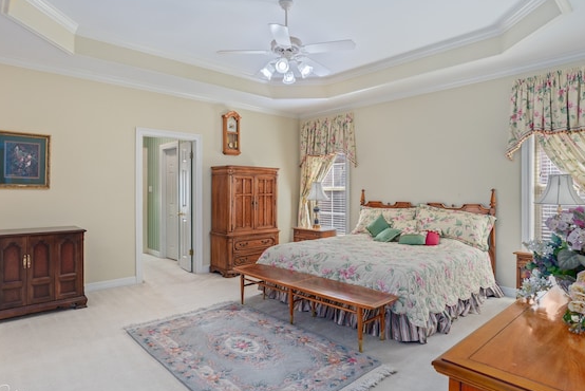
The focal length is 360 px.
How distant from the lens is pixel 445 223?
474cm

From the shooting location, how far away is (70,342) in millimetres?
3010

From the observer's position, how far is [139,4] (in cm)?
336

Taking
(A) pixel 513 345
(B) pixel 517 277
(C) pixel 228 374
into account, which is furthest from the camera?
(B) pixel 517 277

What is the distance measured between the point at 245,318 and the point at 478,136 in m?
3.77

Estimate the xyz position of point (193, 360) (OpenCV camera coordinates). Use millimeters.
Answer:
(-771, 1286, 2722)

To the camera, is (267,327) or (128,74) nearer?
(267,327)

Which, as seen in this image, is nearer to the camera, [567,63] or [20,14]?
[20,14]

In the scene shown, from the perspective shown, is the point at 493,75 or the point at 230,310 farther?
the point at 493,75

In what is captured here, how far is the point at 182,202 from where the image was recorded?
6.11 m

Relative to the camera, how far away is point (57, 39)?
356 centimetres

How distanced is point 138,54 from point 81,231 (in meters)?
2.26

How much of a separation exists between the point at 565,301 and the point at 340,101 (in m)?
4.73

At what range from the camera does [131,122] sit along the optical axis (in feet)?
16.0

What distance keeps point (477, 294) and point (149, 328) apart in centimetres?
349

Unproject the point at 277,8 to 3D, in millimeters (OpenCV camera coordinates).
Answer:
(-155, -1826, 3507)

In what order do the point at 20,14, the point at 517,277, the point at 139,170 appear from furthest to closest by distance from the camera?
the point at 139,170, the point at 517,277, the point at 20,14

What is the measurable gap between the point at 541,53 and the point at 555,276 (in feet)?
11.5

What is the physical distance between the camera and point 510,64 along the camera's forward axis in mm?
4415

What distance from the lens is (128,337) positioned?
315 centimetres

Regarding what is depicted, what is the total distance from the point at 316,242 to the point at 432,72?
2.61 m

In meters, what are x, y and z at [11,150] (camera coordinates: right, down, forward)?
(-3.19, -0.51, 3.89)

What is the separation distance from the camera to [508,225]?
4578 millimetres
